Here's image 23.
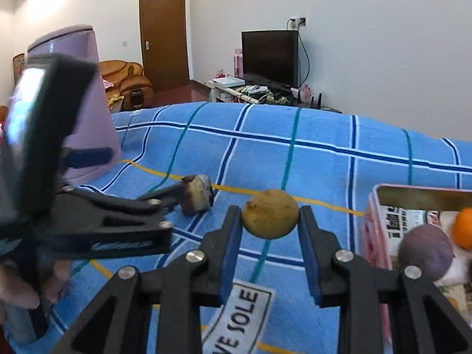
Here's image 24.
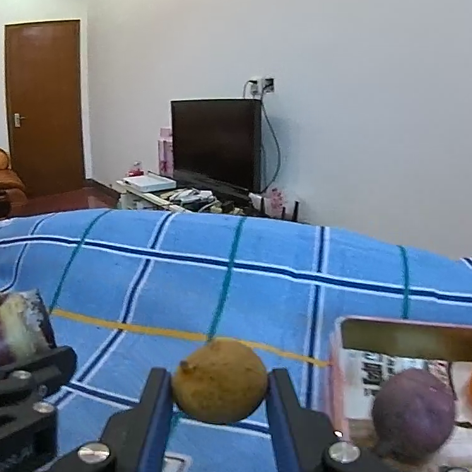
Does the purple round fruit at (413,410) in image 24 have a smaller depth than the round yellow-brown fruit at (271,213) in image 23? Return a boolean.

False

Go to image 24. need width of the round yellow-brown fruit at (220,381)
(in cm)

3cm

